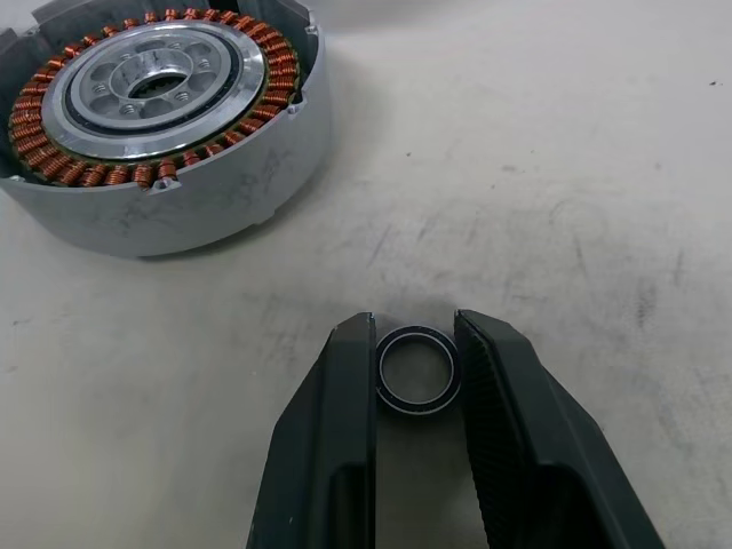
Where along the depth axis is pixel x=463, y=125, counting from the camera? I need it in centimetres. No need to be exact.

14 centimetres.

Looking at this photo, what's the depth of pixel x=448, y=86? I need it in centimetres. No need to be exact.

15 centimetres.

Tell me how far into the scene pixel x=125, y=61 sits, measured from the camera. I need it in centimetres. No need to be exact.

13 centimetres.

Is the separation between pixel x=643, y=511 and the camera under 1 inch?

No.

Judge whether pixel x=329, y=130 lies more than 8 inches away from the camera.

No.

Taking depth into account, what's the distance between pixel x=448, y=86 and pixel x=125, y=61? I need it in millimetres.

98 millimetres.

